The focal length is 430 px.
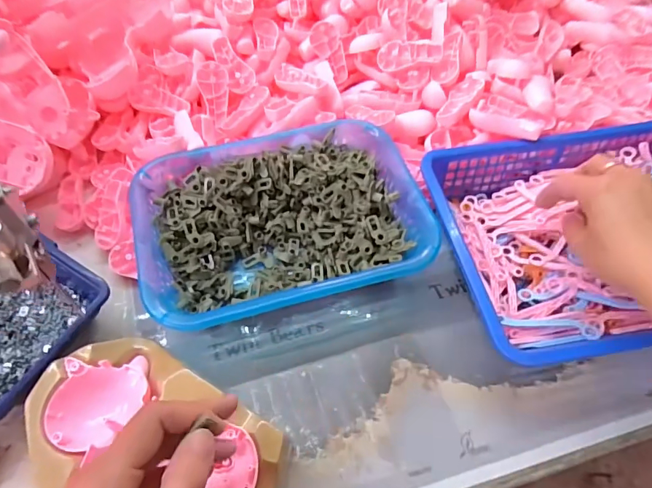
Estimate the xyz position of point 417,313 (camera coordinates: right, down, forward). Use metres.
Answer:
(0.083, 0.065, 0.410)

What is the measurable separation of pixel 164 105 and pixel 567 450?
19.16 inches

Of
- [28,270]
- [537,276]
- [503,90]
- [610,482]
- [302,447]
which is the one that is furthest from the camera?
[610,482]

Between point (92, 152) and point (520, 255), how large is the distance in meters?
0.453

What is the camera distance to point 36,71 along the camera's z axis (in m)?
0.403

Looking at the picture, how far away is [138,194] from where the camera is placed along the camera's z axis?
1.222 feet

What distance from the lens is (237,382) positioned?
1.175 ft

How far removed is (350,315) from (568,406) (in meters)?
0.189

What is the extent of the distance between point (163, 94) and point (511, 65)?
372 mm

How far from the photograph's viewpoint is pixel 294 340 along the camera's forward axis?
38.1 cm

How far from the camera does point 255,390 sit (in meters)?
0.357

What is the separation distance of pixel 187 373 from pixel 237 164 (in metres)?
0.199

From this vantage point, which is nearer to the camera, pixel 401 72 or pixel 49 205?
pixel 49 205

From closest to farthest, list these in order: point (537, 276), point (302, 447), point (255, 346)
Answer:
point (302, 447)
point (255, 346)
point (537, 276)

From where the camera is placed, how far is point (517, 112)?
0.463 metres

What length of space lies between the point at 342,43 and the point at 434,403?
1.342 feet

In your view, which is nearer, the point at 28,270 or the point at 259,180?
the point at 28,270

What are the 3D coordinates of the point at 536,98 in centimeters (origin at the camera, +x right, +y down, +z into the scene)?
(20.8, -14.5, 45.8)

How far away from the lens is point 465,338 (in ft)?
1.290

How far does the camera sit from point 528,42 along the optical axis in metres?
0.556

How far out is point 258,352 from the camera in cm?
37.5

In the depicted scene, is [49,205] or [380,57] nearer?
[49,205]

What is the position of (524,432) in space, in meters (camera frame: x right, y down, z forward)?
(0.156, 0.151, 0.354)
